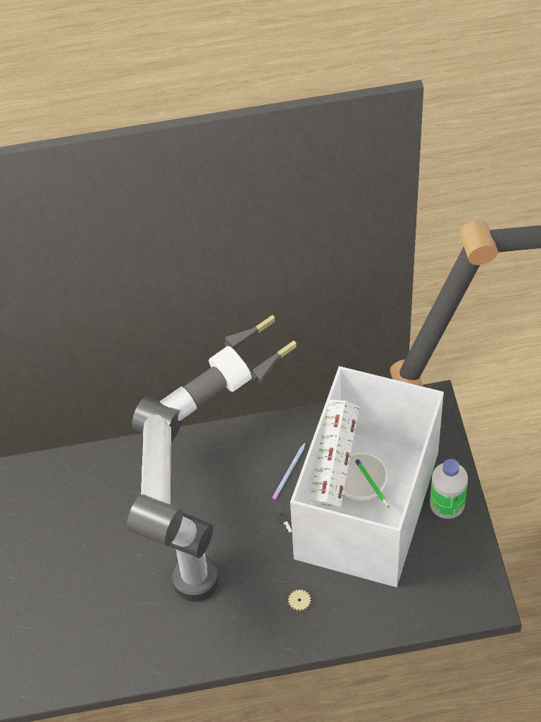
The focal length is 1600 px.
**Tell me how far into the scene the box at pixel (x=334, y=453) sits, measured from the camera.**
2.88 m

**Using depth, how far is the bottle at pixel (x=449, y=489) from the key at pixel (x=284, y=520)?**
0.32 m

**Estimate the camera's range to the bottle at pixel (x=449, y=489).**
2.94 m

